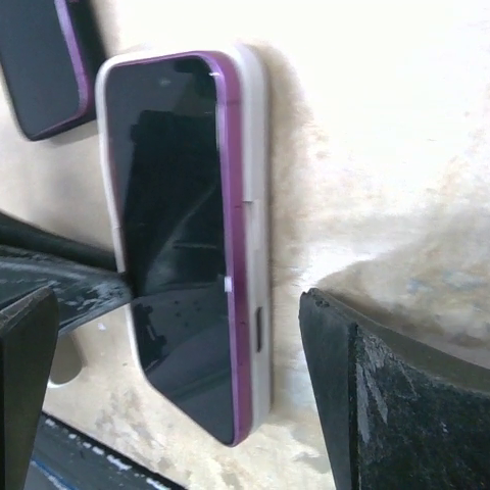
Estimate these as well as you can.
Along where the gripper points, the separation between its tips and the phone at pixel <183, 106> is 39 millimetres.
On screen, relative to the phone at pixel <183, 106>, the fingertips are lower.
